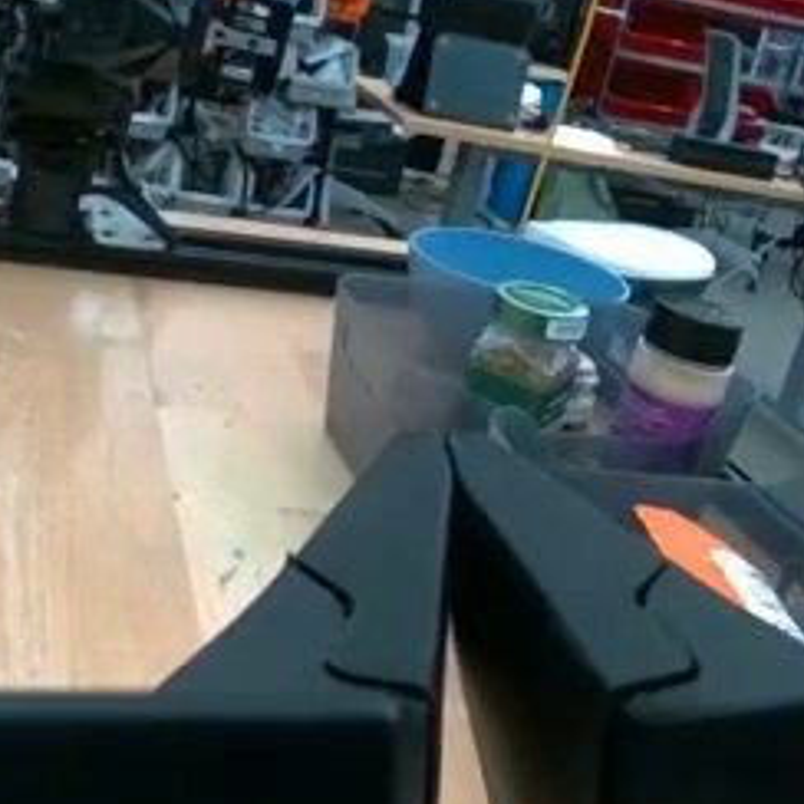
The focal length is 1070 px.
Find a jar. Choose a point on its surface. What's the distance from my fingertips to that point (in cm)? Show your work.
Where the fingertips would meet: at (439, 470), depth ≈ 10.9 cm
Jar: at (683, 354), depth ≈ 51.1 cm
Forward = object depth − fingertip depth = 51.1 − 10.9 = 40.2 cm
Right of the fingertips ≈ 15.7 cm
Down from the fingertips ≈ 1.3 cm
Straight-line distance = √(forward² + right² + down²) = √(40.2² + 15.7² + 1.3²) = 43.2 cm
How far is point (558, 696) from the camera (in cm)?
6.8
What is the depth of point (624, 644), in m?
0.063
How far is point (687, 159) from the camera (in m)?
2.528
